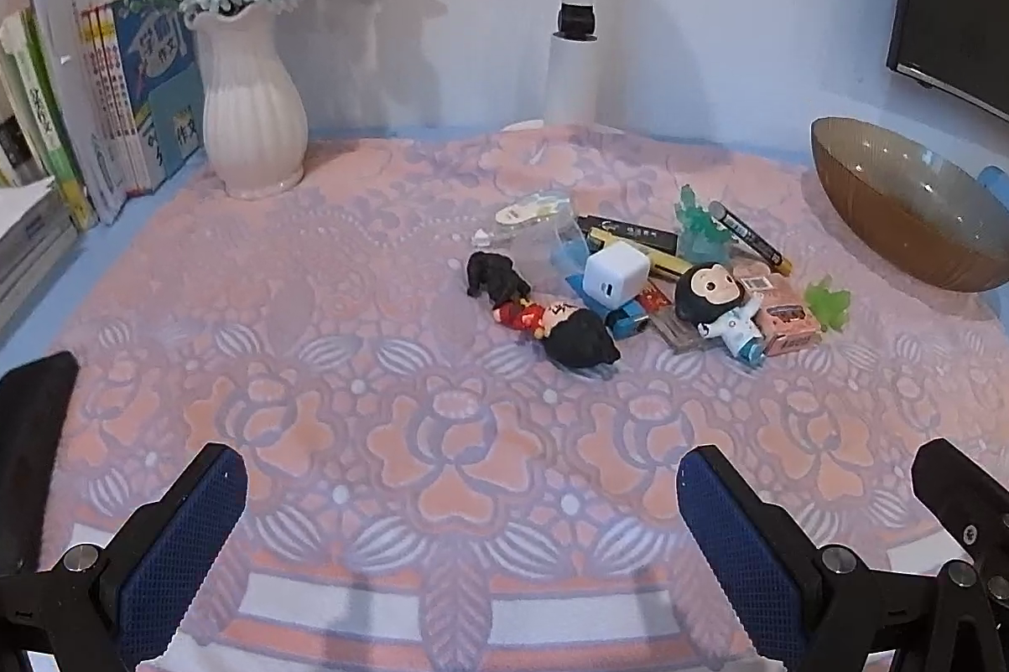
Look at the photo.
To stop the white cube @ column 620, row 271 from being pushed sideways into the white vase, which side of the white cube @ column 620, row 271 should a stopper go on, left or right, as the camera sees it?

left

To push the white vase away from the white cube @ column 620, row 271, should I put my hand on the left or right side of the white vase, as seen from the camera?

right

